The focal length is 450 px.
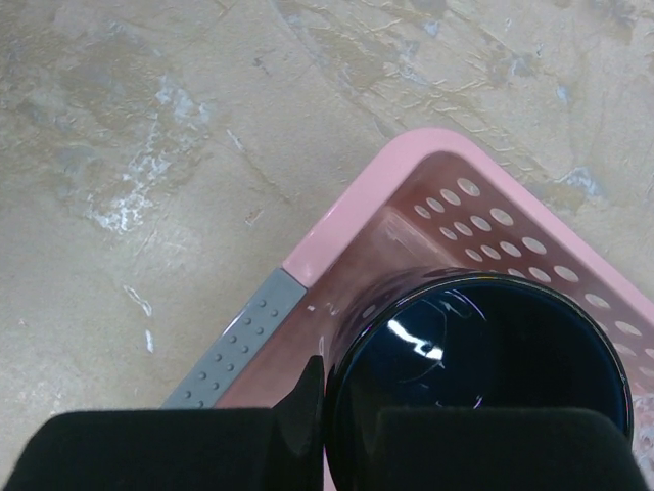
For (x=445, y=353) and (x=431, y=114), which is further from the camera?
(x=431, y=114)

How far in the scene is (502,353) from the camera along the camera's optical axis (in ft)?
0.559

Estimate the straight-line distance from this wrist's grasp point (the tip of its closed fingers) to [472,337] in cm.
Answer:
6.2

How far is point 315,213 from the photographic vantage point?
211 millimetres

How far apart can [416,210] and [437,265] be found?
3.4cm

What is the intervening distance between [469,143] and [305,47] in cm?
11.7

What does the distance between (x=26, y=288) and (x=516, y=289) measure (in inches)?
7.97

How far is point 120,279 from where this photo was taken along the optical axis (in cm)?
20.2

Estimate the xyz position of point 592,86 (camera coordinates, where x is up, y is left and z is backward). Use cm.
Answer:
(8.3, -13.9, -22.6)

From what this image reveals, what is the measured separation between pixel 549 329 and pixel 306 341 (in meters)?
0.105

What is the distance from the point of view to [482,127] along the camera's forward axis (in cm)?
22.0

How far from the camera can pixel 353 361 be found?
11.3 cm

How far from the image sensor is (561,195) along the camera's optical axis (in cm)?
22.1

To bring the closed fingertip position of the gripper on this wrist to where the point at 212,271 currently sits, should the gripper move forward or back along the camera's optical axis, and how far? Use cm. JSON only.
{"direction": "forward", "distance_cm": 6.0}

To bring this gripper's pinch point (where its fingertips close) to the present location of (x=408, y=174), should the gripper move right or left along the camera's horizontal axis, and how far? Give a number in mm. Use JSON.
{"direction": "right", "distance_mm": 20}

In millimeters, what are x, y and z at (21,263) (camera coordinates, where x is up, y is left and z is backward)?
(-8, 134, -199)

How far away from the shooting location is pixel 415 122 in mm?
217

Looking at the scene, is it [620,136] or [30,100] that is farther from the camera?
[620,136]

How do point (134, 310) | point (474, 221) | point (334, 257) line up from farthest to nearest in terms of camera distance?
point (134, 310) > point (474, 221) > point (334, 257)

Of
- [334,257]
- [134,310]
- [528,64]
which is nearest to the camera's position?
[334,257]

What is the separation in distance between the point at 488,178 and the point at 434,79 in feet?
0.348

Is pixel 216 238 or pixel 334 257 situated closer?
pixel 334 257

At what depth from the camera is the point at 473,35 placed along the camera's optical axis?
0.727 ft

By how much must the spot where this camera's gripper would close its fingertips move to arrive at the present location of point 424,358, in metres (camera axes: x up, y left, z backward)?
(-0.008, -0.035, -0.032)

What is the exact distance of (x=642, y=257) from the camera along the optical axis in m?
0.223

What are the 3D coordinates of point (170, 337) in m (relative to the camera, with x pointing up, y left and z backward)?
(-0.041, 0.071, -0.203)
